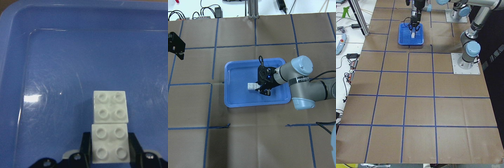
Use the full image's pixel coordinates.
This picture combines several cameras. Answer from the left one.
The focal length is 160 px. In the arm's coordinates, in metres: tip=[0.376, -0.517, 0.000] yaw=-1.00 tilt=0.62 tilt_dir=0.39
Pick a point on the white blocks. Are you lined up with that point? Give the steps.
White blocks: at (109, 134)
Spot straight below the gripper: (108, 142)
Offset right in the image ≈ -0.002 m
Offset up in the image ≈ 0.002 m
Image right, in the arm's axes = (cos(yaw), sin(yaw)) = (cos(-1.00), sin(-1.00)) = (0.540, -0.841)
Image up, in the arm's axes = (-sin(yaw), cos(yaw)) = (0.841, 0.540)
Move = offset right × image right + offset up × image up = -0.002 × (0.540, -0.841) + 0.002 × (0.841, 0.540) = (0.001, 0.003) m
Goal = tip + move = (0.376, -0.517) + (0.001, 0.003) = (0.377, -0.514) m
Distance to move = √(0.001² + 0.003²) = 0.003 m
Lined up (within 0.02 m)? 0.003 < 0.02, so yes
